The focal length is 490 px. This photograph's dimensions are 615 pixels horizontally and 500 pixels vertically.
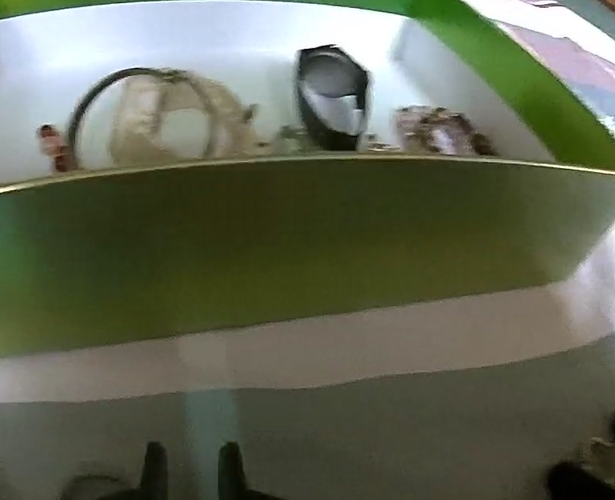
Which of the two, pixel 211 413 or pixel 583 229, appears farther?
pixel 583 229

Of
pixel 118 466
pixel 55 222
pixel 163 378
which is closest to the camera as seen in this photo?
pixel 55 222

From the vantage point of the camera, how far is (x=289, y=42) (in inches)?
11.80

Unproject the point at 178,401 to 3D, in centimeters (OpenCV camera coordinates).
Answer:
(-3.9, 4.6, 14.1)

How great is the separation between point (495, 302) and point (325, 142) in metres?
0.103

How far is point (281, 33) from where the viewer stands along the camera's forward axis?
29.3 cm

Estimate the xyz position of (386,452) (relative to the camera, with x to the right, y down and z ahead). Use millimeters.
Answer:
(28, 63, 147)

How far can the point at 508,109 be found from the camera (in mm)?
254

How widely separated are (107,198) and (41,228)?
17 millimetres

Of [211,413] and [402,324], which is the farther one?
[402,324]

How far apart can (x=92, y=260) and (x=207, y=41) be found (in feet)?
0.689

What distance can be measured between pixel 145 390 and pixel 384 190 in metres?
0.092

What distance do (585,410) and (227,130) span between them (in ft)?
0.629

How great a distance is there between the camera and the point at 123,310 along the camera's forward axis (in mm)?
134

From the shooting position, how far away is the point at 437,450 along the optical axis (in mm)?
152

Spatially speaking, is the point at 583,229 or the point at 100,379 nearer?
the point at 100,379

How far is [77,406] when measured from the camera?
0.429 ft

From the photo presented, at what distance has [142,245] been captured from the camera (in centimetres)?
11.7

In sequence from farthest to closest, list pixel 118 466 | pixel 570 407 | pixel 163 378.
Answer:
pixel 570 407, pixel 163 378, pixel 118 466

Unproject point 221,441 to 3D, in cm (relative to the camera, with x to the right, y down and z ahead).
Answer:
(-2.4, 5.6, 13.6)

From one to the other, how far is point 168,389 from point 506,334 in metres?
0.138

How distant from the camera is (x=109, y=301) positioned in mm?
129

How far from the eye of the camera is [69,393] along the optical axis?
13.3 cm
